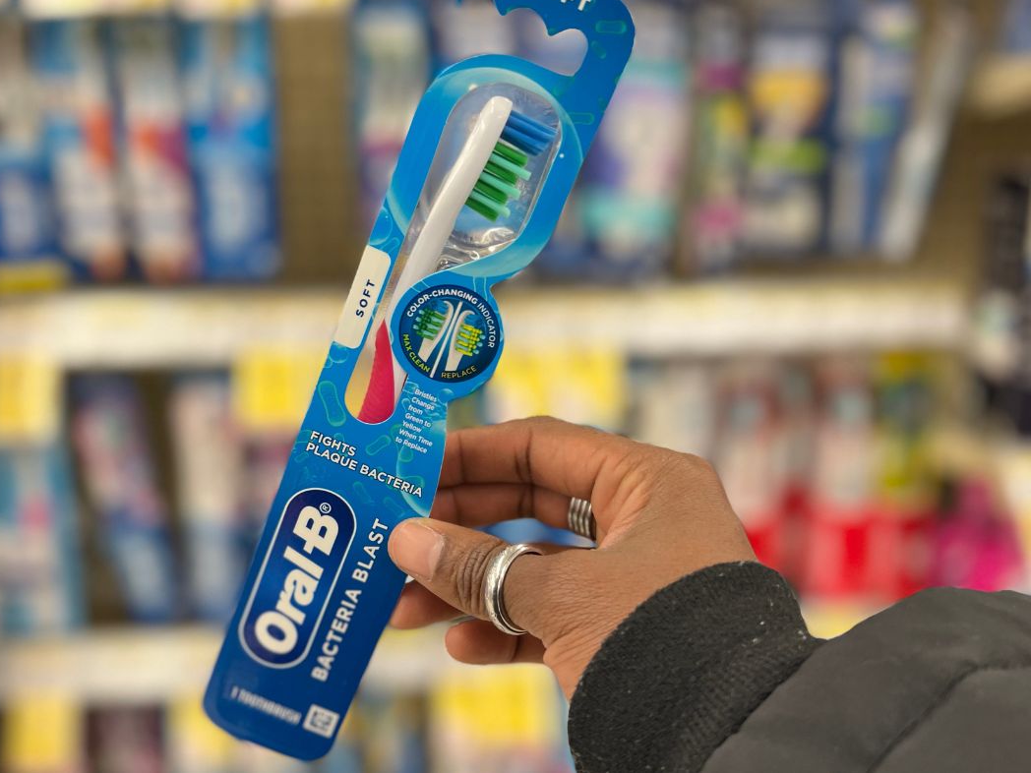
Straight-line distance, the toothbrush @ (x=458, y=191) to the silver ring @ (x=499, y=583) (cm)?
10.6 cm
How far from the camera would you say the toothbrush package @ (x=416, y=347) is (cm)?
40.2 cm
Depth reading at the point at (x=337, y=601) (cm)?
41.9 cm
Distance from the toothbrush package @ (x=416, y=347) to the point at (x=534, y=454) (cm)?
6.9 cm
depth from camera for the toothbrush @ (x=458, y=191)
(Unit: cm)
39.5 cm
